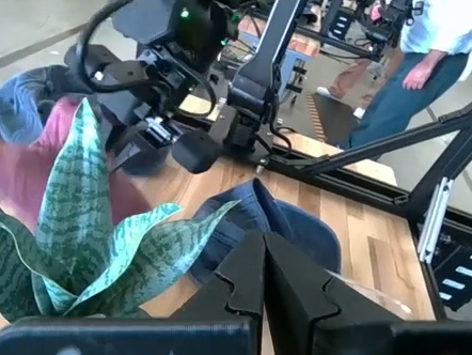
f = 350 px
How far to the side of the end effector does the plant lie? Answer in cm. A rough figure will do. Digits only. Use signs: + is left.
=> +12
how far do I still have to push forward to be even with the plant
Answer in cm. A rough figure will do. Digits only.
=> 12
